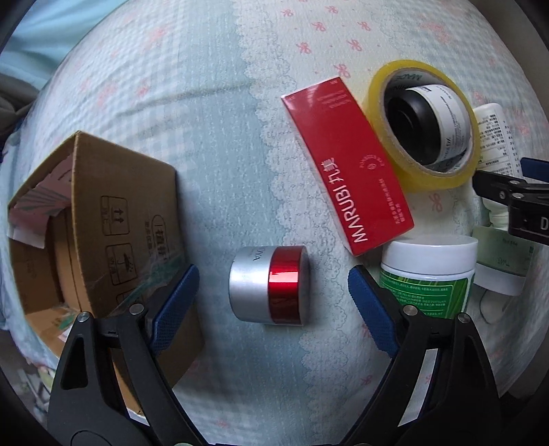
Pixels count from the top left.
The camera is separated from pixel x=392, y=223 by 10.0 cm.
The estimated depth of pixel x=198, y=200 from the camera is 15.8 cm.
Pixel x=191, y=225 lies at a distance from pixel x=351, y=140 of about 13.1 cm.
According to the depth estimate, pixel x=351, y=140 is 10.4 cm from the camera.
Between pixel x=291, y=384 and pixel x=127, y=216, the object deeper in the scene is pixel x=291, y=384.
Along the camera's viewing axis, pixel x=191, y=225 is 15.9 cm out.
